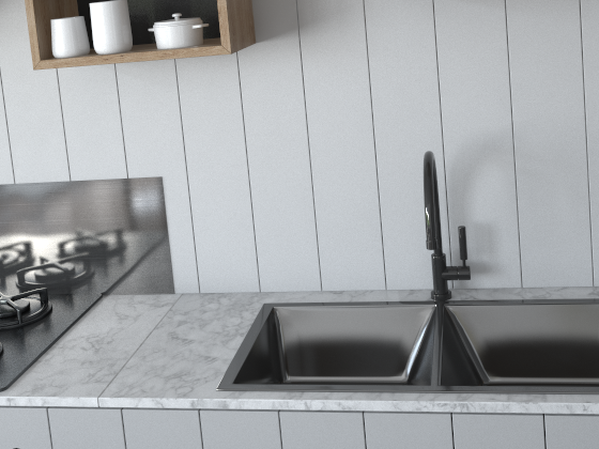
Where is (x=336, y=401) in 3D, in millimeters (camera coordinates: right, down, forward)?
(65, 312, 1747)

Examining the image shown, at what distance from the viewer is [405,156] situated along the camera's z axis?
2182 mm

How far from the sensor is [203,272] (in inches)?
92.2

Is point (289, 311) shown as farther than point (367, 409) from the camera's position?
Yes

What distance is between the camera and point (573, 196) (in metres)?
2.14

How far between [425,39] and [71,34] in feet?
2.57

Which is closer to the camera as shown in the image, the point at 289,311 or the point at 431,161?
the point at 431,161

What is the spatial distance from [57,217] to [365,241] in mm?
774

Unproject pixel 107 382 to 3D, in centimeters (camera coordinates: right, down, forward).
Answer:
(-38, 31, 190)

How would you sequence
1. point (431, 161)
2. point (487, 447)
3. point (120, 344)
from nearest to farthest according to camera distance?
point (487, 447) → point (431, 161) → point (120, 344)

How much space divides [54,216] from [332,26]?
33.6 inches

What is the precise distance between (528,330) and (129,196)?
0.98 m

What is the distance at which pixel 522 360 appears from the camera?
2121mm

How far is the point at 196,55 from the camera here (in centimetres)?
195

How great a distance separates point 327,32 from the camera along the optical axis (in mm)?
2131

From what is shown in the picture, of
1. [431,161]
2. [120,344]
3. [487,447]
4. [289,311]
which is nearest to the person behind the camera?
[487,447]

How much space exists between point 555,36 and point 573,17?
0.18 ft

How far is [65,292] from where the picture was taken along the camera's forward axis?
2.42 m

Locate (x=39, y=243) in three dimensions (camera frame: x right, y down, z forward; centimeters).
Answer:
(-66, 5, 240)

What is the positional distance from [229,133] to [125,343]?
541 millimetres

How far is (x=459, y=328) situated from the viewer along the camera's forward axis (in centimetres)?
214

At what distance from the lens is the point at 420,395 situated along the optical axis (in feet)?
5.72
